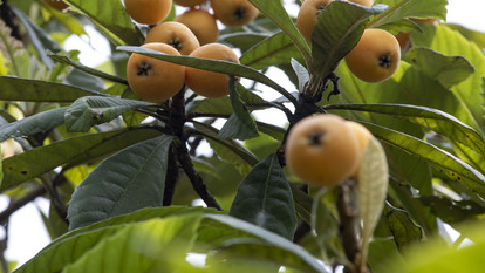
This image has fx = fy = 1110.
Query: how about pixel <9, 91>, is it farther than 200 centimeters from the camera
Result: no
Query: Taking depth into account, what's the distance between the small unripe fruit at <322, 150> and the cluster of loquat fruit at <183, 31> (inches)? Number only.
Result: 10.2
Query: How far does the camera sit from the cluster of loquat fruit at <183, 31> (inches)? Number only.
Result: 30.3
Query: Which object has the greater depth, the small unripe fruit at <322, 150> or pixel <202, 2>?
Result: pixel <202, 2>
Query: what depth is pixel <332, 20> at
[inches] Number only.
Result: 25.9
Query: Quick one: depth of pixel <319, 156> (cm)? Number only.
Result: 52.7
